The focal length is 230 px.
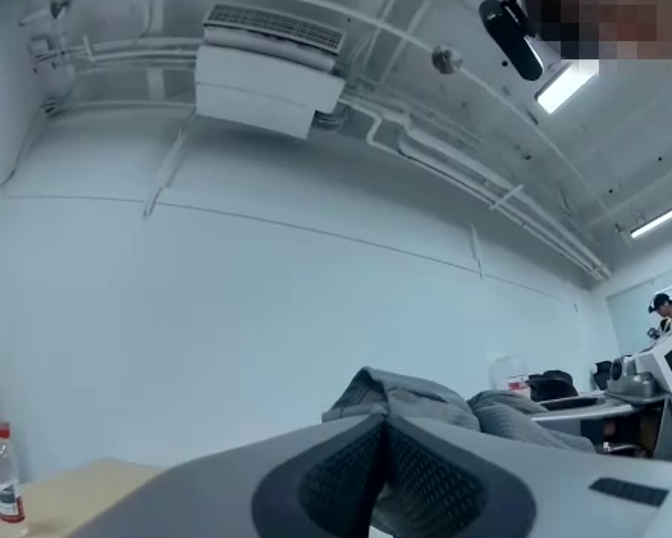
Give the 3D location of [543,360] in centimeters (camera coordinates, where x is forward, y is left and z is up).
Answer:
(174.1, -223.4, -96.1)

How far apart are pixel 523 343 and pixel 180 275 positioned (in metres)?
2.886

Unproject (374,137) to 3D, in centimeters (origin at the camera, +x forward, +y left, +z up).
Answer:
(167.7, -25.7, 101.8)

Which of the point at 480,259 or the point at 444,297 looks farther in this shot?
the point at 480,259

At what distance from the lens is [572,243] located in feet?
7.283

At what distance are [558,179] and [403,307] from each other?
3445 millimetres

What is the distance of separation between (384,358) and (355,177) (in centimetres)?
154.0

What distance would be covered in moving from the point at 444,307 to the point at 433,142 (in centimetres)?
129.0

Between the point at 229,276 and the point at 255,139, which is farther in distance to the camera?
the point at 255,139

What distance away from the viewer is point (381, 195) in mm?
2002

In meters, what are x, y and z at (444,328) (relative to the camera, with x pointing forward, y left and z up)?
(1.561, -0.808, -0.443)

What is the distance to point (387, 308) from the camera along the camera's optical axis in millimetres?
1504

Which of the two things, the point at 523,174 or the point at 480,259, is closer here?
the point at 480,259

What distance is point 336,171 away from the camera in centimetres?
197.6

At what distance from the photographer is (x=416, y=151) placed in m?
1.661

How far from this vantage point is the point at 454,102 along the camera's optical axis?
201.7cm

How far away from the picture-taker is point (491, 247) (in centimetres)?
224.3

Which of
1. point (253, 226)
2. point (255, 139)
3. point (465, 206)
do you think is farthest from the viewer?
point (465, 206)

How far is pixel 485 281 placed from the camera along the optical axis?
1.950m

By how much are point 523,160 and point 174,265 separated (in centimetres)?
390.7

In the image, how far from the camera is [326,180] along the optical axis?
1.890 meters

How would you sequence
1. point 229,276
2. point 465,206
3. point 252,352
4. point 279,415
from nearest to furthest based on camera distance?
point 279,415 < point 252,352 < point 229,276 < point 465,206

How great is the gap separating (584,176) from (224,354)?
4786 mm
